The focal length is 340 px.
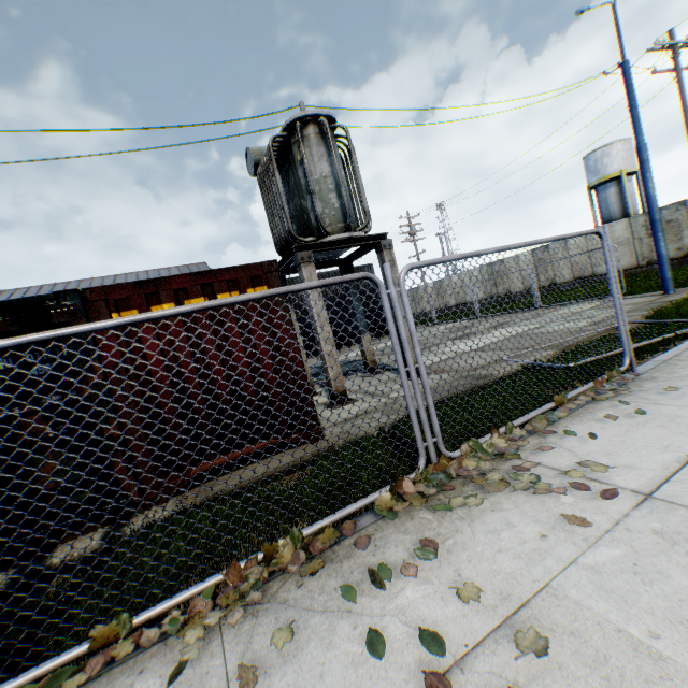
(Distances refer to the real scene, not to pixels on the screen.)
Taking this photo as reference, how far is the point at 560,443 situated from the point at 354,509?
7.47 ft

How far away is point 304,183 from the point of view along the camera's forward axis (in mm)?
8023

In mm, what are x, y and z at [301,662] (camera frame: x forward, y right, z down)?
(1912, -236, 1772)

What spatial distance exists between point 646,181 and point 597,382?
11.3 metres

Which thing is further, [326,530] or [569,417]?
[569,417]

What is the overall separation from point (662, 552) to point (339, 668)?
1980mm

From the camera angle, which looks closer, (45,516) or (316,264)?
(45,516)

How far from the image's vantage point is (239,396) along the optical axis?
5164mm

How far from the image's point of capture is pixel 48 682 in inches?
81.8

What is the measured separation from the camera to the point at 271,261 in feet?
17.8

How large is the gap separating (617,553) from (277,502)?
3279 mm

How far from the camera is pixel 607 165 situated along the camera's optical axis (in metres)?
34.4

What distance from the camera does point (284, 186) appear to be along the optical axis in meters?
9.09

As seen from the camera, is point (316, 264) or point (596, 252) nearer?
point (316, 264)

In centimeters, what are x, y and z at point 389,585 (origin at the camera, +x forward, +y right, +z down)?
(229, 30, 161)

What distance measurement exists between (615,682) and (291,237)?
26.7 ft

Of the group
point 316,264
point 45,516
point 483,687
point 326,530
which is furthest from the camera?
point 316,264

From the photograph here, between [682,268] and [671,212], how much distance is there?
399 cm

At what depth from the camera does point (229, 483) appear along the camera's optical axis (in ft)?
15.7

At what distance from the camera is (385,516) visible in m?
3.08

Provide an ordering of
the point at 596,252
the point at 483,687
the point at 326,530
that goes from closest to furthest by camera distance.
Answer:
the point at 483,687, the point at 326,530, the point at 596,252

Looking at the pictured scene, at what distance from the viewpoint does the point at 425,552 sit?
2.41 m

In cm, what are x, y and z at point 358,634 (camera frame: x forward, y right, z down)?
(199, 8, 169)
